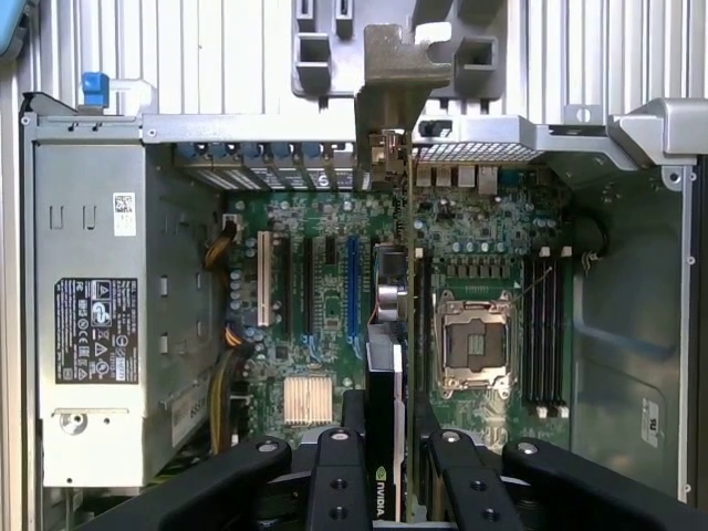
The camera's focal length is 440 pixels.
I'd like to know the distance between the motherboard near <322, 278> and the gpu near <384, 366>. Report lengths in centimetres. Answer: 27.8 cm
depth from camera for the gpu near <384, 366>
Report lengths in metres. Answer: 0.131 m
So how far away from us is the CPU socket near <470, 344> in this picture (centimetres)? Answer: 40.5 cm
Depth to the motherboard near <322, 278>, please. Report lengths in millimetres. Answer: 405 mm
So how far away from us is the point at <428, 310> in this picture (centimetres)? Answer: 40.5 cm
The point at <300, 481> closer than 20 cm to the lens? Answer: yes
